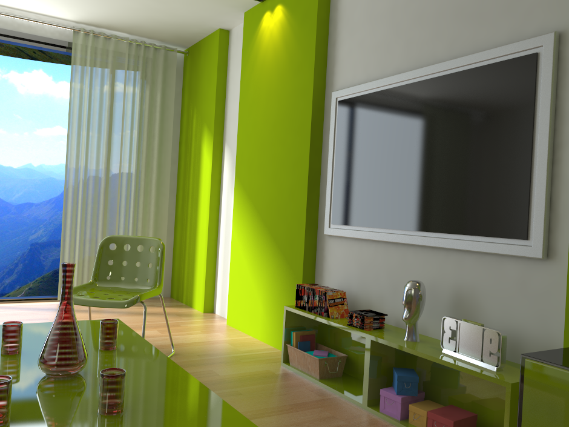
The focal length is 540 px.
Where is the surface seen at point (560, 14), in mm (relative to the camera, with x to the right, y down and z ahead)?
(1142, -823, 2232)

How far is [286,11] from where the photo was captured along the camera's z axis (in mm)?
3930

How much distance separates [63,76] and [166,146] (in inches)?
254

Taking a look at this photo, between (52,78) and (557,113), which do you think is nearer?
(557,113)

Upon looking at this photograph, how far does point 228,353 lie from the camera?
362cm

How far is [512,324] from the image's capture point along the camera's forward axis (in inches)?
92.8

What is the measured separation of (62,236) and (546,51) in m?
4.31

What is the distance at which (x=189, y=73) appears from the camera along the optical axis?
18.2 ft

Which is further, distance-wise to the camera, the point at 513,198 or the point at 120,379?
the point at 513,198

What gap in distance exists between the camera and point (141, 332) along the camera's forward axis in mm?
4059

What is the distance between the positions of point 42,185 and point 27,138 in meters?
0.96

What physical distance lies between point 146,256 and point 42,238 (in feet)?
26.6

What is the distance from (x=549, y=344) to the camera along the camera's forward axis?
2.21 m

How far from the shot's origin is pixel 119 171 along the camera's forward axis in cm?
524

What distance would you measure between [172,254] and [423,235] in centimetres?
350

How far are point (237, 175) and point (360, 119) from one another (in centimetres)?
151

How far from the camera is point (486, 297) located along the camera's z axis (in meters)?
2.47

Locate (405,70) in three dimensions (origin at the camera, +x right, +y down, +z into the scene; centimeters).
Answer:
(67, -80, 299)

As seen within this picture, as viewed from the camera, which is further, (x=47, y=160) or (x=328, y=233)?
(x=47, y=160)

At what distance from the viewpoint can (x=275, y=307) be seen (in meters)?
3.87

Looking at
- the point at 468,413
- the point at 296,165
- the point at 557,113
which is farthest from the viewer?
the point at 296,165

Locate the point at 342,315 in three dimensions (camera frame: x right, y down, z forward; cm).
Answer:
(34, 59, 312)

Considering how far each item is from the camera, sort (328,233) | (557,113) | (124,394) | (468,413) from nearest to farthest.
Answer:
(124,394) → (557,113) → (468,413) → (328,233)
